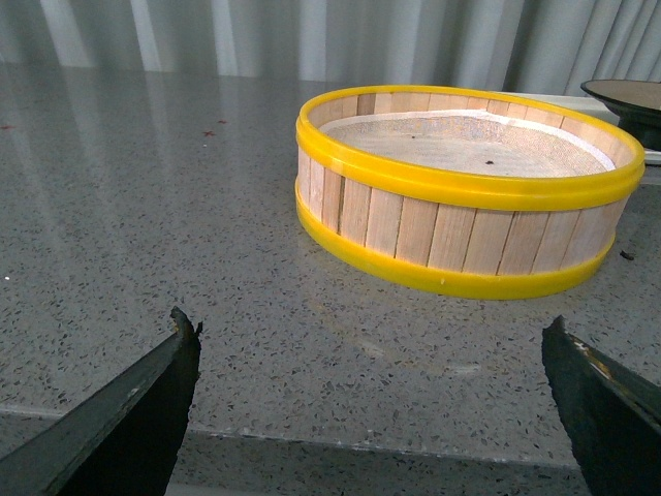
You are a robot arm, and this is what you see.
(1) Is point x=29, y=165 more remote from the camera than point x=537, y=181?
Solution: Yes
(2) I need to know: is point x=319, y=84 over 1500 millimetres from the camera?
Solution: No
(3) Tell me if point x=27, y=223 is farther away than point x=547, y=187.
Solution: Yes
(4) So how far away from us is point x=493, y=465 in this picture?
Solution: 144 millimetres
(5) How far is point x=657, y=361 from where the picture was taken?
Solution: 188 millimetres
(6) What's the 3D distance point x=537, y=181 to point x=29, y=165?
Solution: 391 millimetres
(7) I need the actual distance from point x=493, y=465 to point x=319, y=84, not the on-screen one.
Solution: 694 millimetres
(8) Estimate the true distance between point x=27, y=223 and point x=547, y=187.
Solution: 309 millimetres
